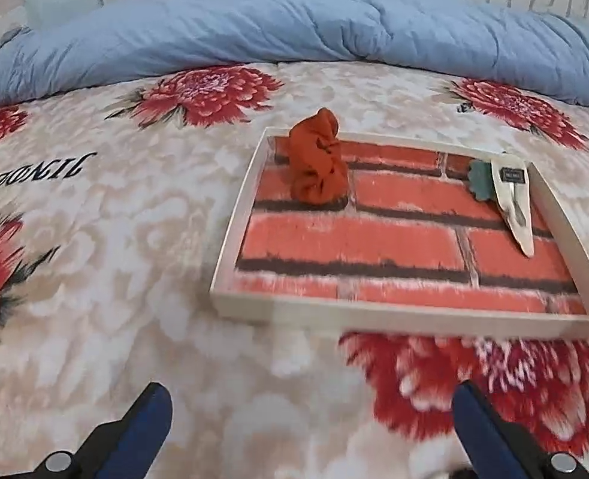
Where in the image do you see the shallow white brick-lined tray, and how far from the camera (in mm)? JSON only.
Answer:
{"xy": [405, 321], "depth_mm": 244}

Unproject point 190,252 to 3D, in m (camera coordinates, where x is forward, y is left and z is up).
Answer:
(0.314, 0.091, -0.010)

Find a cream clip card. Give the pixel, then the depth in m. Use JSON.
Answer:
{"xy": [513, 198], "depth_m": 0.350}

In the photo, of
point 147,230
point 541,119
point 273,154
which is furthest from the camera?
point 541,119

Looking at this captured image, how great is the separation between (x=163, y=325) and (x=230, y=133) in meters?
0.298

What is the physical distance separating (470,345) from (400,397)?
0.238 ft

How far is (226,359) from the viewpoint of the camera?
24.5cm

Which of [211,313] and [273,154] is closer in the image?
[211,313]

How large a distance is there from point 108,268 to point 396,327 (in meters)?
0.252

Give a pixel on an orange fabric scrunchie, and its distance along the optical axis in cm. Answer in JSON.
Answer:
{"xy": [317, 159], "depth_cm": 34.0}

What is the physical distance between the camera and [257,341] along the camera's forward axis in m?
0.256

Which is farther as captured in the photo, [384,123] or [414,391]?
[384,123]

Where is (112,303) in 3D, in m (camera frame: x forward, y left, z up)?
(0.279, 0.152, -0.049)

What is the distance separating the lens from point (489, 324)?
0.237 meters

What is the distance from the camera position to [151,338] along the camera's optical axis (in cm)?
25.6

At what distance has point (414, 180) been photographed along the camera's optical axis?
0.396 metres

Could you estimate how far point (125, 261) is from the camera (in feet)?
1.029

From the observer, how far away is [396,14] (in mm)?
655

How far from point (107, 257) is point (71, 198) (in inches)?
5.42

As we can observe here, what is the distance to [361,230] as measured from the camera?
1.103 ft
